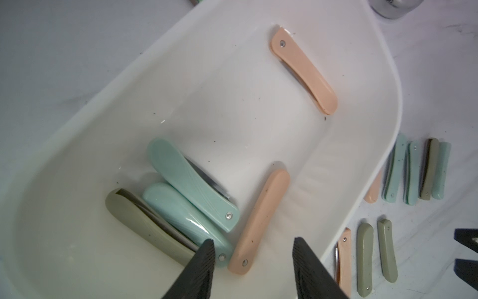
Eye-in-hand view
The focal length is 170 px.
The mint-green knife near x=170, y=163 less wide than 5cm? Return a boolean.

True

